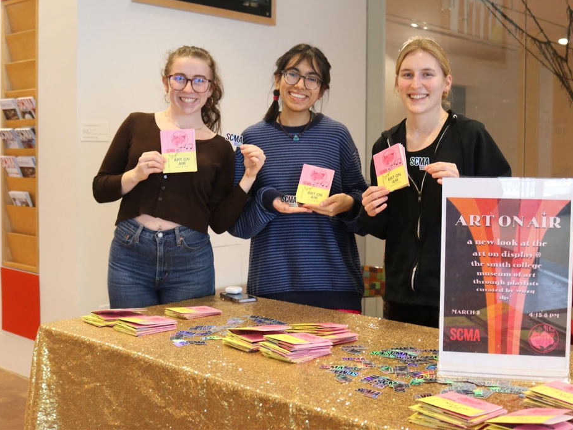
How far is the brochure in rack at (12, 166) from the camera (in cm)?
416.4
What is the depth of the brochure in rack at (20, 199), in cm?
412.9
